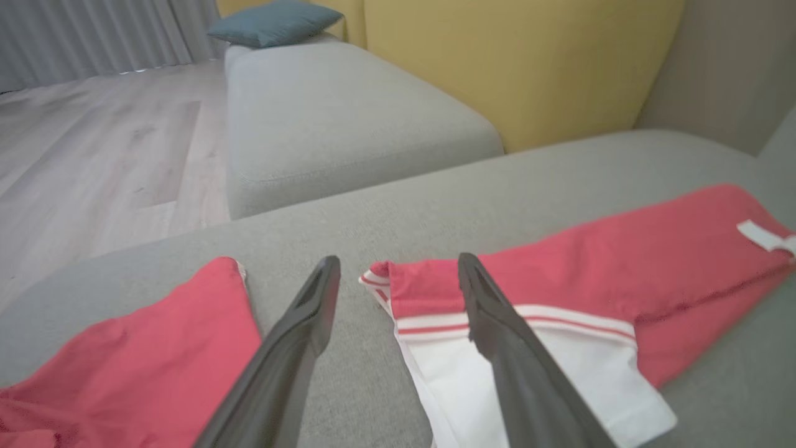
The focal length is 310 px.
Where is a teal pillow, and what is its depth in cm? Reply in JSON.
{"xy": [273, 22], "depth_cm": 129.2}
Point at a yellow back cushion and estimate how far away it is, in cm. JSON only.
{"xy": [529, 61], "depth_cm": 57.9}
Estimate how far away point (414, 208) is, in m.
0.355
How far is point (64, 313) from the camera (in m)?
0.264
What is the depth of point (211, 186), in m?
1.107
